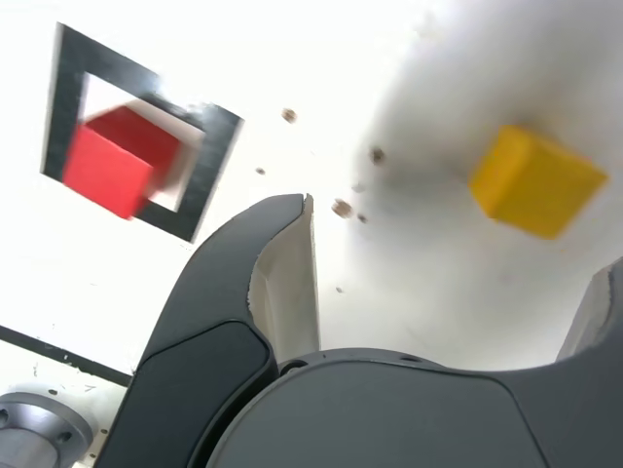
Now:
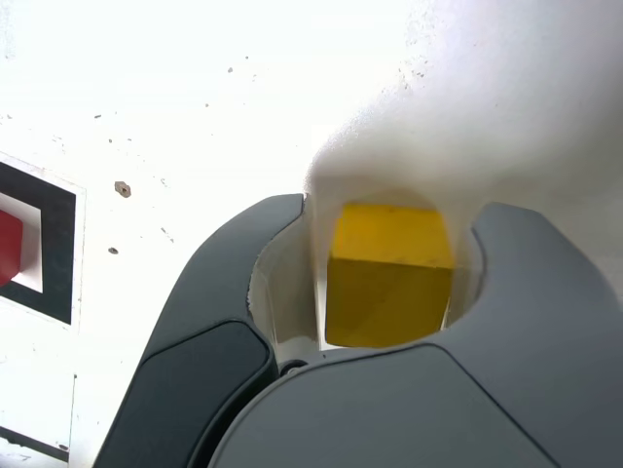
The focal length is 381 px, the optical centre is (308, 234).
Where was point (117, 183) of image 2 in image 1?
[283, 109]
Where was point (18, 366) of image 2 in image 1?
[119, 287]
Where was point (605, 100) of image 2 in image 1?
out of view
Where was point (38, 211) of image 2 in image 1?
[199, 131]
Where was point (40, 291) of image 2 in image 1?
[174, 210]
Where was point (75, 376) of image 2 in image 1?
hidden
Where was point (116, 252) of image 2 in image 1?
[263, 172]
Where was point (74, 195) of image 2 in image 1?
[239, 119]
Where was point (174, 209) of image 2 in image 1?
[330, 134]
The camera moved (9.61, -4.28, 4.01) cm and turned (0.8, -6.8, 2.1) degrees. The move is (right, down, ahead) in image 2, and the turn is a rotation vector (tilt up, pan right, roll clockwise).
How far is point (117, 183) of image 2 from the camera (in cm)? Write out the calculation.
Same point in image 1: (283, 109)
Lens distortion: small
Without the rotation = (283, 109) rotated by (-0.8, 6.8, -2.1) degrees = (324, 115)
Disparity in x = 324 - 117 = 207 px
Pixels from centre = 324 - 308 = 16 px
Depth = (focal length * move right - pixels from centre * move ahead) / disparity = (381 * 9.61 - 16 * 4.01) / 207 = (3661.41 - 64.16) / 207 = 3597.25 / 207 = 17.4 cm
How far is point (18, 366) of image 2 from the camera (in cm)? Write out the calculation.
Same point in image 1: (119, 287)
Lens distortion: small
Without the rotation = (119, 287) rotated by (-0.8, 6.8, -2.1) degrees = (174, 295)
Disparity in x = 174 - 18 = 156 px
Pixels from centre = 174 - 308 = -134 px
Depth = (focal length * move right - pixels from centre * move ahead) / disparity = (381 * 9.61 - (-134) * 4.01) / 156 = (3661.41 - (-537.34)) / 156 = 4198.75 / 156 = 26.9 cm
